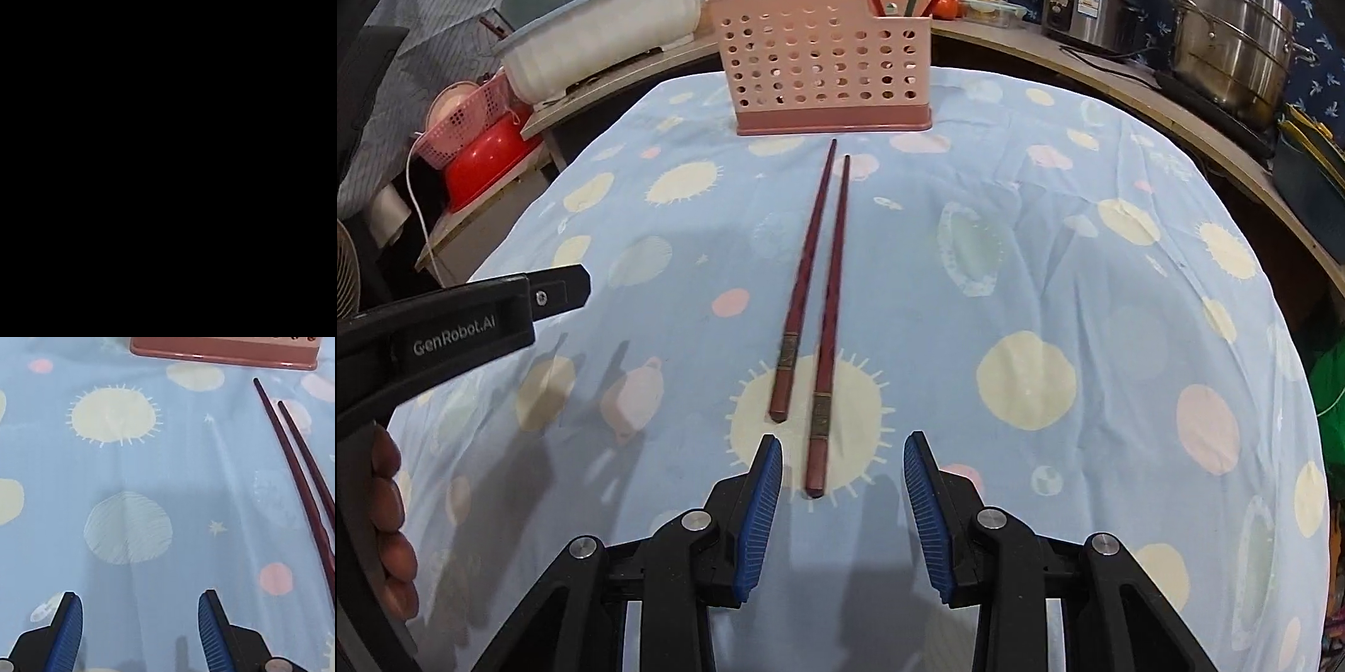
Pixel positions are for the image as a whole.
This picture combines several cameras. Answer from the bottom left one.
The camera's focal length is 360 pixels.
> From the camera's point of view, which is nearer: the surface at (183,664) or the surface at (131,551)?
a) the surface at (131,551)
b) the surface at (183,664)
b
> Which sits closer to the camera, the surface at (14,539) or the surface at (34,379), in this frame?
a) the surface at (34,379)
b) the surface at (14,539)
b
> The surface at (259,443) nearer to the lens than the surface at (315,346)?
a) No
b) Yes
b
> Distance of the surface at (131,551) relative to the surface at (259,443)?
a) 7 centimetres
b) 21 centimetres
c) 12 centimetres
c
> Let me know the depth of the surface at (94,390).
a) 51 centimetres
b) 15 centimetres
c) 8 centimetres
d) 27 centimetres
d
